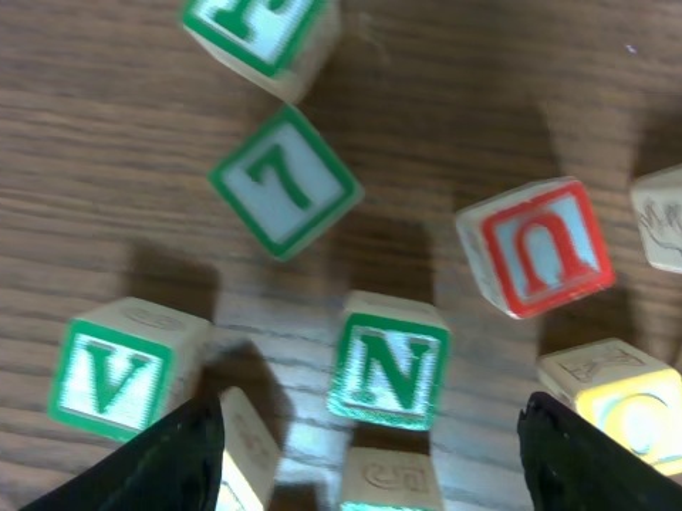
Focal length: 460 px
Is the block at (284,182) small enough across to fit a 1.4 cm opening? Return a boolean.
False
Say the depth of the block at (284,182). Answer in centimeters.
Approximately 12 cm
